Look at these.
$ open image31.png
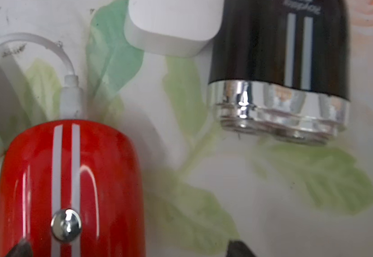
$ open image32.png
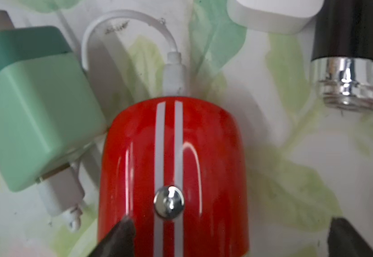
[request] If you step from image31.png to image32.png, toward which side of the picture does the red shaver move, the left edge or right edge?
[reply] right edge
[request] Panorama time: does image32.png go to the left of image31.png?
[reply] yes
